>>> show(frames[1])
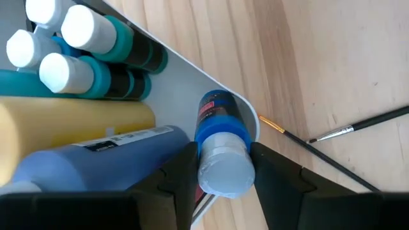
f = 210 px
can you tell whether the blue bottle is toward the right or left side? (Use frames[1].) left
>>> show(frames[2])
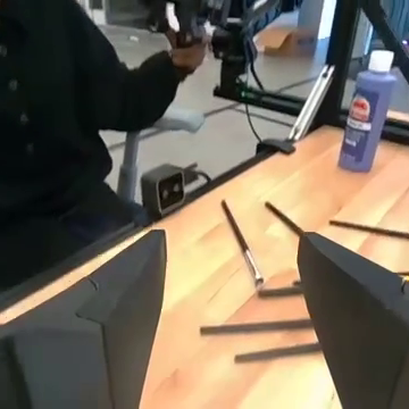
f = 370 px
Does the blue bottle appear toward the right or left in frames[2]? right
